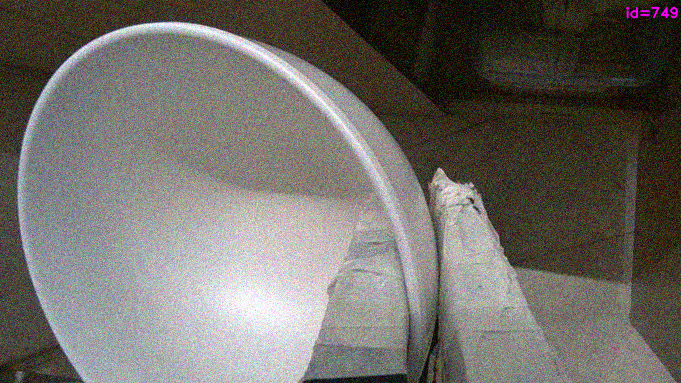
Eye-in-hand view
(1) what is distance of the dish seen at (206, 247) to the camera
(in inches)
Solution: Roughly 6.8 inches.
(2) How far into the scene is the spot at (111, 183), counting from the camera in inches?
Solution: The depth is 6.1 inches.
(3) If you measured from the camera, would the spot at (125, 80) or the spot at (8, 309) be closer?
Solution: The spot at (125, 80), by the look of it.
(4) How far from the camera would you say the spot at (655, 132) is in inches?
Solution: It's roughly 30.6 inches from the lens.
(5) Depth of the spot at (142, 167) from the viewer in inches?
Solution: That's 6.2 inches.
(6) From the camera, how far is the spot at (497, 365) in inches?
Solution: Its depth is about 3.0 inches.
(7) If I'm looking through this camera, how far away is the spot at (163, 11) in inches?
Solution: About 18.3 inches.
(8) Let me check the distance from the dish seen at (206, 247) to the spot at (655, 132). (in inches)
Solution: Just about 34.1 inches.
